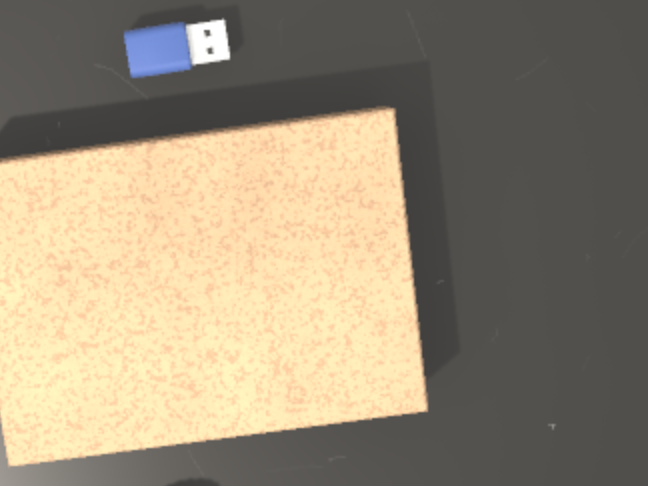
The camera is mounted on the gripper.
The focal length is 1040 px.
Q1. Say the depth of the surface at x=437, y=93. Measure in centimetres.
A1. roughly 32.8 cm

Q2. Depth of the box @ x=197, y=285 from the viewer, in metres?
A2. roughly 0.309 m

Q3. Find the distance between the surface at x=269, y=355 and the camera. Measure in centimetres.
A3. roughly 31.4 cm

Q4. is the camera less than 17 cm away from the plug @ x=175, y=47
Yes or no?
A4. no

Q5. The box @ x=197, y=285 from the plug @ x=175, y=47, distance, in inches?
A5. roughly 2.8 in

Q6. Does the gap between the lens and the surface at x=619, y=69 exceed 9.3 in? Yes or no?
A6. yes

